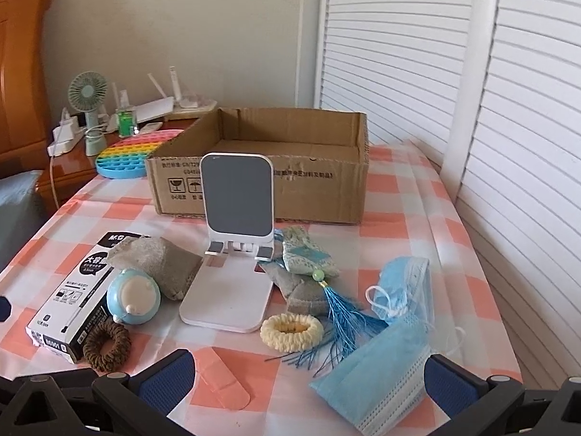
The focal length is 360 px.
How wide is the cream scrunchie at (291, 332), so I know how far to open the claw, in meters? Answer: 0.049 meters
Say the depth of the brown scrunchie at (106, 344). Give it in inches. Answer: 10.2 inches
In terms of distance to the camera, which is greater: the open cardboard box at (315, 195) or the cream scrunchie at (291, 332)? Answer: the open cardboard box
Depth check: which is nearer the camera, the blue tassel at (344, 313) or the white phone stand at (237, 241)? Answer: the blue tassel
